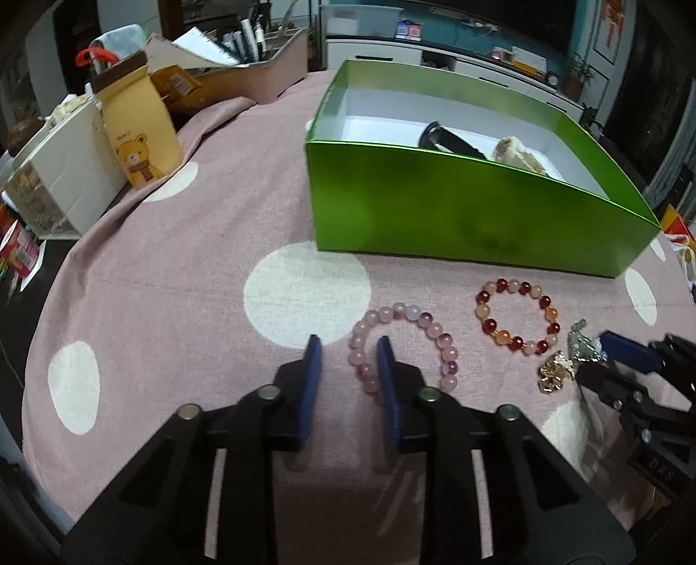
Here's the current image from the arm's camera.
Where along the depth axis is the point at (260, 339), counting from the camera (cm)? 13.1
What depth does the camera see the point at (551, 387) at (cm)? 11.0
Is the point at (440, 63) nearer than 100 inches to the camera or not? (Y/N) Y.
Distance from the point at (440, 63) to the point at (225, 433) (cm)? 206.6
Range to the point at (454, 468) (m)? 0.048
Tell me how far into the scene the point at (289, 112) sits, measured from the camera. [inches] 11.2
